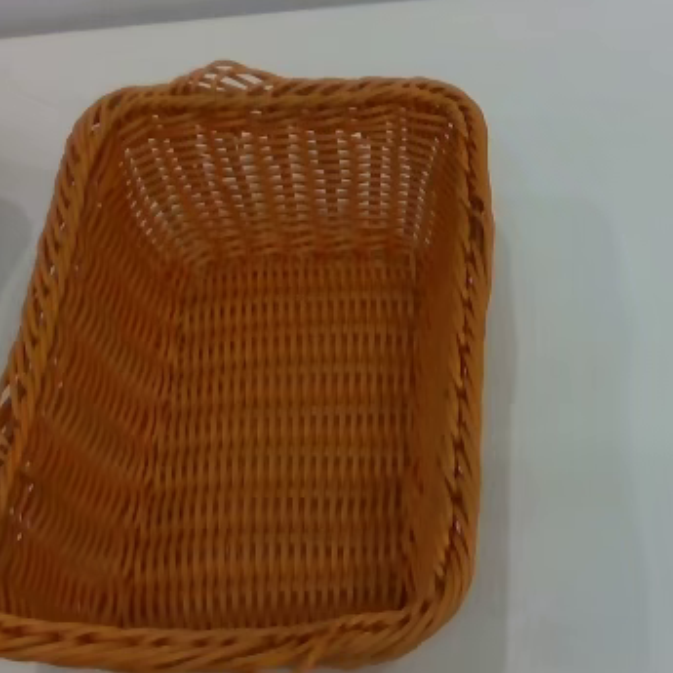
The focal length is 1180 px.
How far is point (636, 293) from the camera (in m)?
0.59
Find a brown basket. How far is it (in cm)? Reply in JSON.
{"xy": [233, 369], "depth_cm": 57.9}
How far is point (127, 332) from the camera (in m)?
0.57
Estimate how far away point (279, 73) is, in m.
0.70
